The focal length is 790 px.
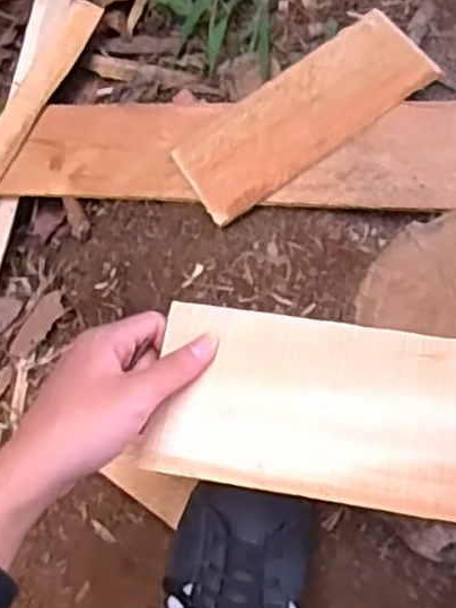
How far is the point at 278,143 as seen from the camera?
70.9cm

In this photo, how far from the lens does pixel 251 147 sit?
2.357ft

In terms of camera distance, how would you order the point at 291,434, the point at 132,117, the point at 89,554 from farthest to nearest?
the point at 132,117 → the point at 89,554 → the point at 291,434

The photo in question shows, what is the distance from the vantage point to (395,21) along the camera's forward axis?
0.715 meters

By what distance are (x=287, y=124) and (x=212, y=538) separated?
364 mm

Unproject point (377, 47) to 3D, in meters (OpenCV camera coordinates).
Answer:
(0.138, -0.237, 0.704)

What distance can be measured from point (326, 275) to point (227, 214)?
0.106 metres

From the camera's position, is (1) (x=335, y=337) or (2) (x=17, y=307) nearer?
(1) (x=335, y=337)

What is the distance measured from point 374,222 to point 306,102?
136 millimetres

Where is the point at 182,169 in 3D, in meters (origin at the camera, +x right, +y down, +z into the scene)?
(-0.043, -0.128, 0.742)

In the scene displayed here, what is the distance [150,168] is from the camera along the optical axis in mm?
766

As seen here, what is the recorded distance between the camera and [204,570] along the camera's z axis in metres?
0.576

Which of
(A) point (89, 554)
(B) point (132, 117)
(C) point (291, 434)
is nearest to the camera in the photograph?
(C) point (291, 434)

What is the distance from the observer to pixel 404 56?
686mm

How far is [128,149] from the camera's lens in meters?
0.785

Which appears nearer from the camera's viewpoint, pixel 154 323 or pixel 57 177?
pixel 154 323

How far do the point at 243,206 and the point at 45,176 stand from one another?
0.234 meters

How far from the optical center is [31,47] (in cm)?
90.0

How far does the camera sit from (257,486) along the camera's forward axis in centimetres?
47.9

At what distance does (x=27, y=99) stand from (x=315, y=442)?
0.559 meters

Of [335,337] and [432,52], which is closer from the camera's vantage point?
[335,337]

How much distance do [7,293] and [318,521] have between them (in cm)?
41.9

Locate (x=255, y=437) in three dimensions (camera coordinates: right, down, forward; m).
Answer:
(0.017, 0.080, 0.481)
